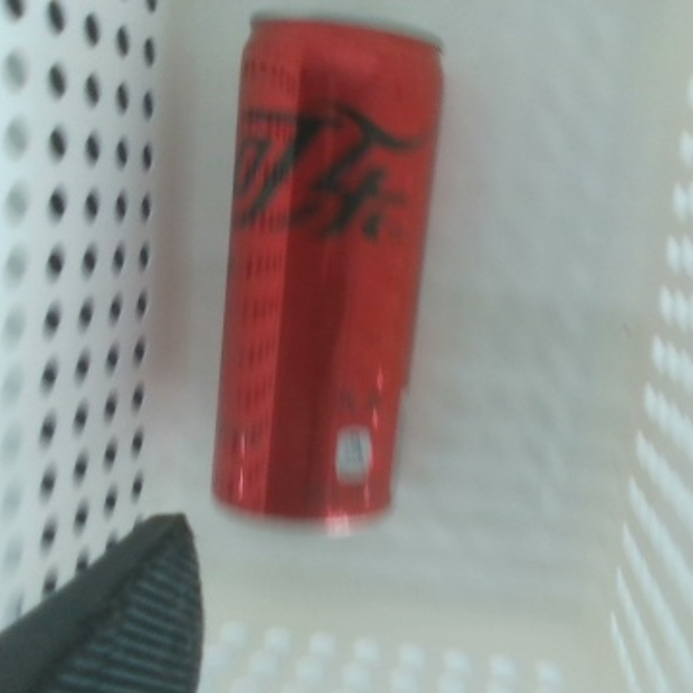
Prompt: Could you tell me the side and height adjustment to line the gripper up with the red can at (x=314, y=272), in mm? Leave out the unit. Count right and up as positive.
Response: (-36, 9)

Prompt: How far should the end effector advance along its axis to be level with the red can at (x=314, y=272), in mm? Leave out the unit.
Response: 106

